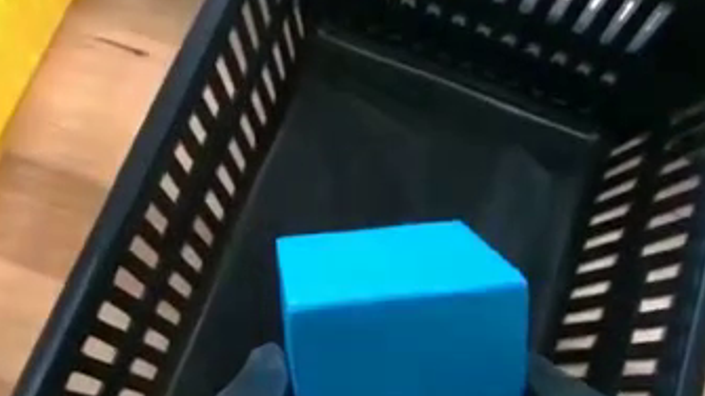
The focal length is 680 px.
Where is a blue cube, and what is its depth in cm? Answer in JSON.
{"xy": [403, 354], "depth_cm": 8.1}
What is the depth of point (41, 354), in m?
0.119
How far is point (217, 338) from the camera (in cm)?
17.2
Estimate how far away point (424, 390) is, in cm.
8.3
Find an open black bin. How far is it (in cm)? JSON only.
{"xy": [278, 133], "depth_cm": 18.4}
